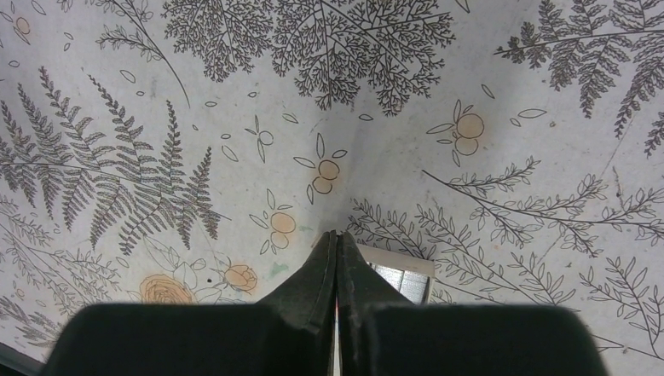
Q1. What depth would a depth sensor at the camera report for the spot at (48, 276) (centimeters)? A rough figure will do.
A1. 24

Q2. Depth to the spot at (642, 283), please. Answer in centimeters. A rough figure will do.
A2. 14

Q3. How much distance separates the camera from the spot at (163, 54) (centimeters)? A rough figure will do.
A3. 17

